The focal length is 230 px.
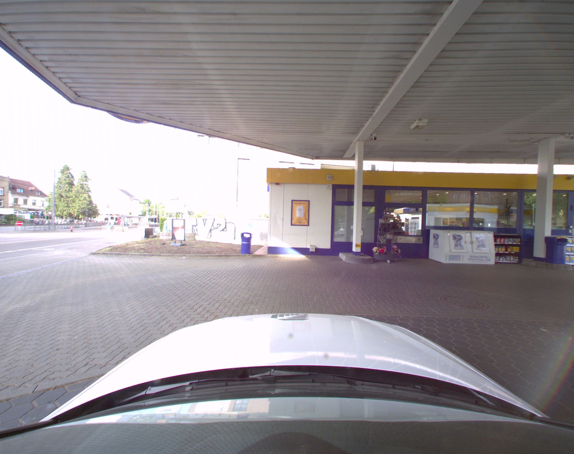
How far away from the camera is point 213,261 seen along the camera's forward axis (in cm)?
872

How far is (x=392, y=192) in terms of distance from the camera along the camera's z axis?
1055 centimetres

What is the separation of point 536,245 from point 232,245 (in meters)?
13.9

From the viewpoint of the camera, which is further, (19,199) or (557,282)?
(19,199)

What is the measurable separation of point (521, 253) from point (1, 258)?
21833 mm

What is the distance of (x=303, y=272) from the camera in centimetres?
676

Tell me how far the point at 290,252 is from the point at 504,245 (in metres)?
8.31

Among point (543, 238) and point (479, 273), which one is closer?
point (479, 273)

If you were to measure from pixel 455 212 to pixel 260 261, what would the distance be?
12.6 m

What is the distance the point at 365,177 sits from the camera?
30.2 ft

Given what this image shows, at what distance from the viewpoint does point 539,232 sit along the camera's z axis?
329 inches

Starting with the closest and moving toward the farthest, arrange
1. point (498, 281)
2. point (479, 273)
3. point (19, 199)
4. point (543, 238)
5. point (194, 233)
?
point (498, 281) → point (479, 273) → point (543, 238) → point (194, 233) → point (19, 199)

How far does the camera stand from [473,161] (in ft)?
34.8

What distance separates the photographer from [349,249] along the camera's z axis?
367 inches

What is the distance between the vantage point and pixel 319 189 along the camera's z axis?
9.35 meters

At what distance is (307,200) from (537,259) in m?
8.79

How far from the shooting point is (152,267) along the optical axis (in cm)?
782

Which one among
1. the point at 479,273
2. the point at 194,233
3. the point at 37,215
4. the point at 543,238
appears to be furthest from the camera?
the point at 37,215

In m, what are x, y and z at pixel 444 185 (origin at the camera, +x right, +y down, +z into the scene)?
(6.33, -1.63, 9.10)

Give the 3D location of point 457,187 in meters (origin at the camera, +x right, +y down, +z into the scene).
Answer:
(6.89, -1.57, 9.16)

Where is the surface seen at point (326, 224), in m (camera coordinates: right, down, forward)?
(1.62, -0.09, 9.32)

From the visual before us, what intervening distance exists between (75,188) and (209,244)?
73.2 meters
